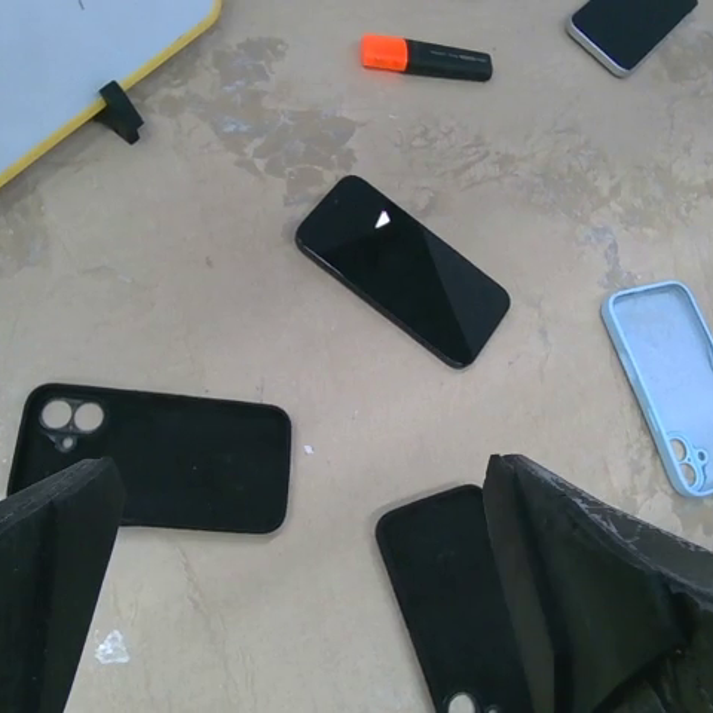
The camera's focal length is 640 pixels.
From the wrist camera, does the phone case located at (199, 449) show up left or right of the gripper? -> From what I can see, left.
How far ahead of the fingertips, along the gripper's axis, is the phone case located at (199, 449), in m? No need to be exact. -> 0.13 meters more.
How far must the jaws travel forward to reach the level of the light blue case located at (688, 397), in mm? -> The light blue case located at (688, 397) is 206 millimeters ahead.
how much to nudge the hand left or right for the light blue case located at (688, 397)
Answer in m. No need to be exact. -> Maybe 0.26 meters right.
